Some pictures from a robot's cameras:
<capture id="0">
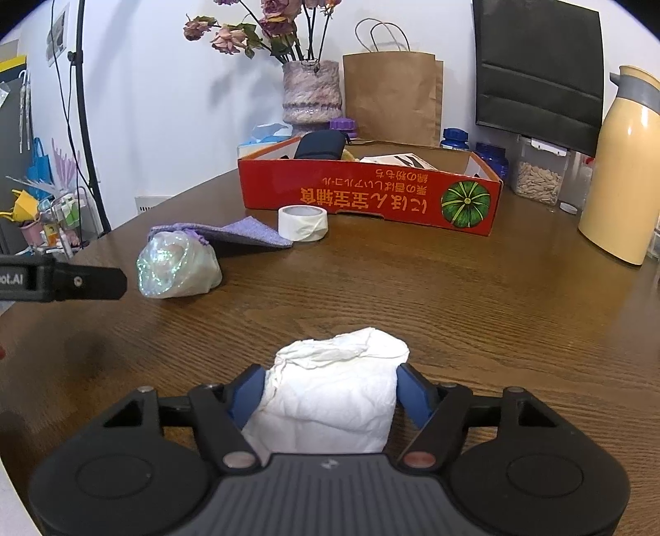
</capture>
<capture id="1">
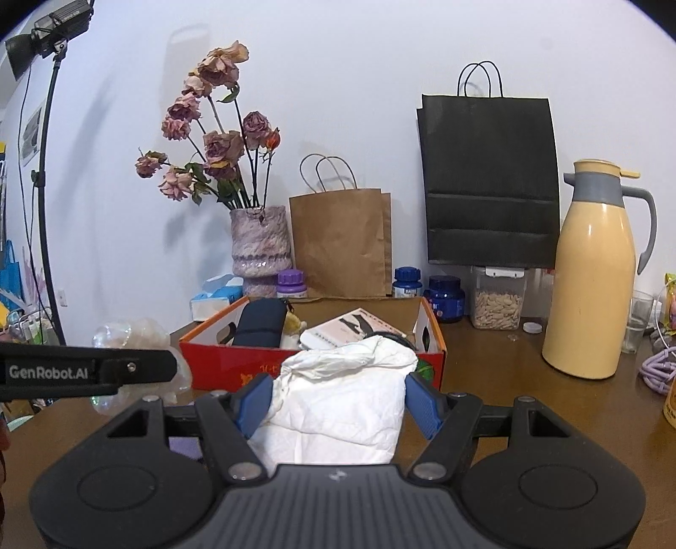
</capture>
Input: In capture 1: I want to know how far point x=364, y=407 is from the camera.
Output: About 13.0 cm
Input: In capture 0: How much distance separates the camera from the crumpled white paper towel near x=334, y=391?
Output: About 12.6 cm
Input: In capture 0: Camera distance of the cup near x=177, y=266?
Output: About 20.4 cm
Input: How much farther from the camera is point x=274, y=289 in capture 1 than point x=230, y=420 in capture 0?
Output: 59.5 cm
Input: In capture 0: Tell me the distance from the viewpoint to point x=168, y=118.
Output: About 81.8 cm
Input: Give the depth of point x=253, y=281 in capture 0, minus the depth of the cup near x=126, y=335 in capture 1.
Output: 11.0 cm
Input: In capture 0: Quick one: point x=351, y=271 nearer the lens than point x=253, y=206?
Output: Yes
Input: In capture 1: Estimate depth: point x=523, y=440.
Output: About 6.3 cm
